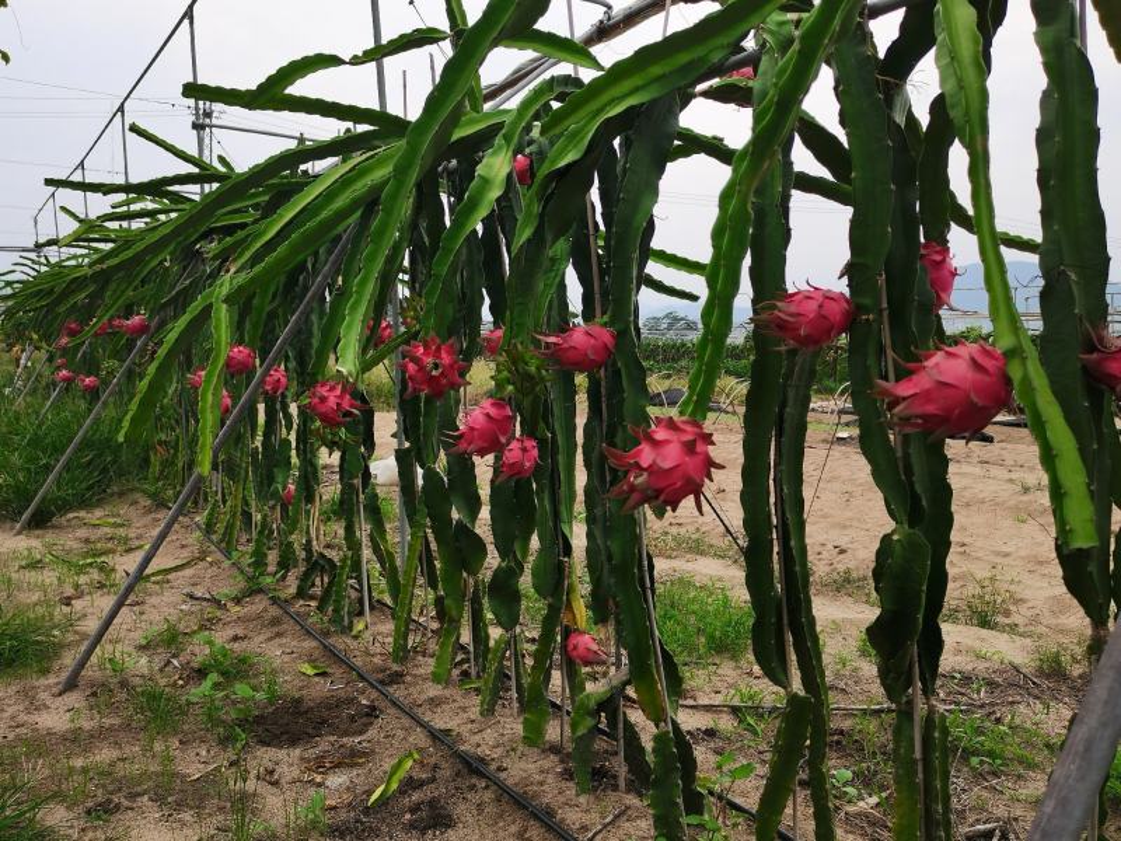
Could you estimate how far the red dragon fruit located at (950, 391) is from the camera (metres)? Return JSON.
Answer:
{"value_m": 1.196}
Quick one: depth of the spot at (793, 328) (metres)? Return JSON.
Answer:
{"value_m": 1.335}
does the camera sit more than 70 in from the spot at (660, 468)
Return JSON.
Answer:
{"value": false}
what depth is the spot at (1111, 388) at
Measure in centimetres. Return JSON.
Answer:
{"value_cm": 124.4}
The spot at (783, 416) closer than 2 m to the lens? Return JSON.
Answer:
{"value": true}
